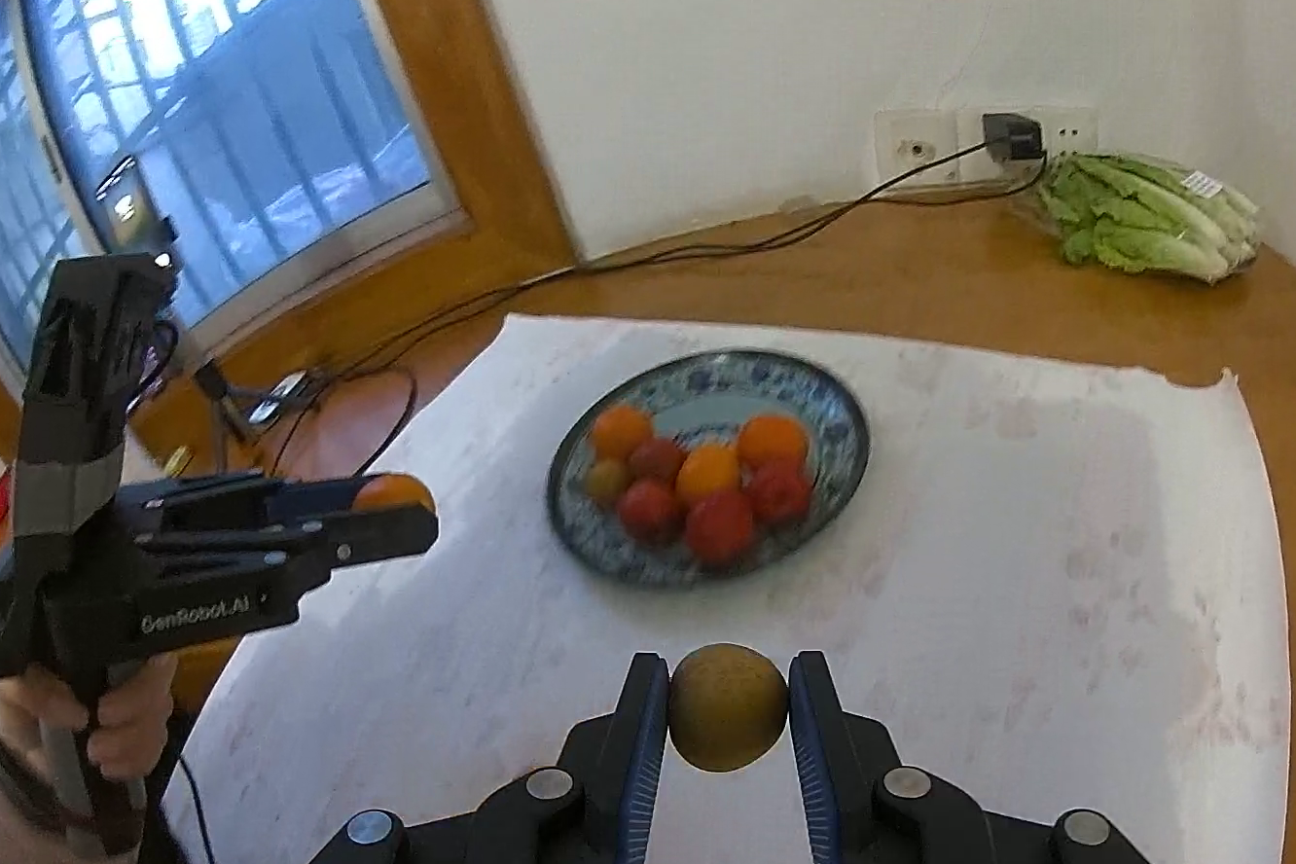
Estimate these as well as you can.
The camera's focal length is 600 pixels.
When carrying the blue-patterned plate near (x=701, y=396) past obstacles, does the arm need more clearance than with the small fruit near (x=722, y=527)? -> yes
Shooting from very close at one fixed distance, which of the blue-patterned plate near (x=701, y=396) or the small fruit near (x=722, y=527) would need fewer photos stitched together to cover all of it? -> the small fruit
